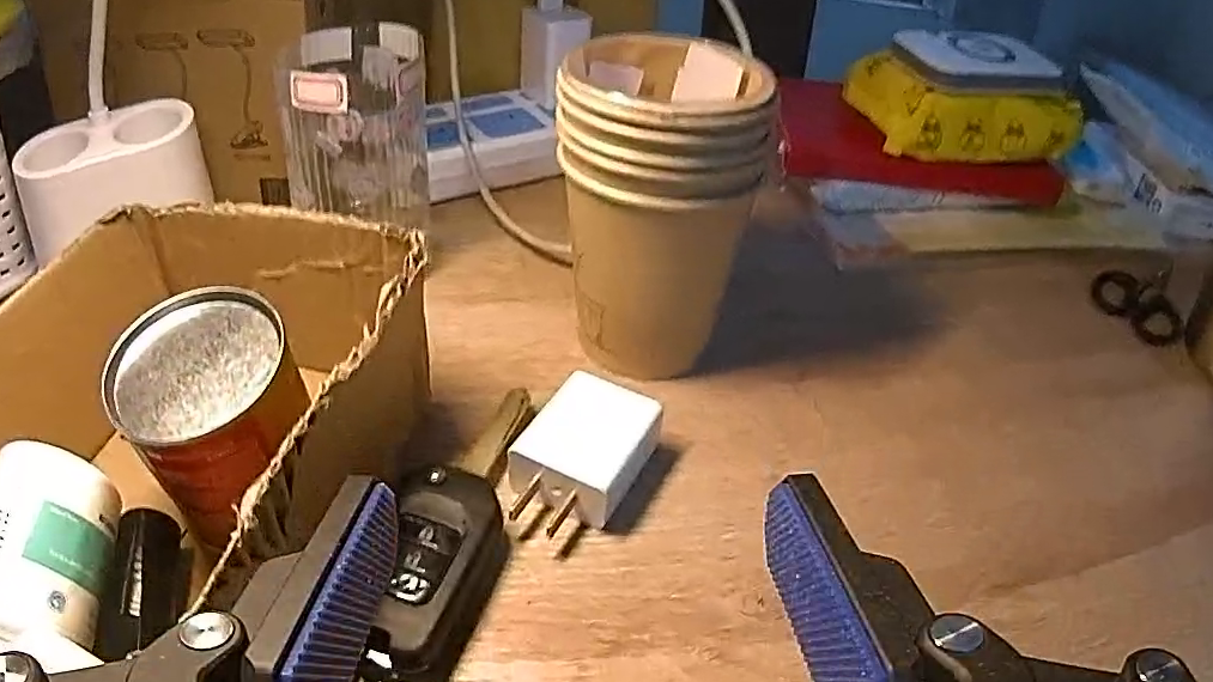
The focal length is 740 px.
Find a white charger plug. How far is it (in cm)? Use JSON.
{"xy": [586, 450], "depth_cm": 22.1}
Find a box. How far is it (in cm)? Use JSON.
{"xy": [364, 348], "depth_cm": 18.4}
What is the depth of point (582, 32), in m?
0.39
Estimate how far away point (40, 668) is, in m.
0.06
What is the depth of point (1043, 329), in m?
0.31
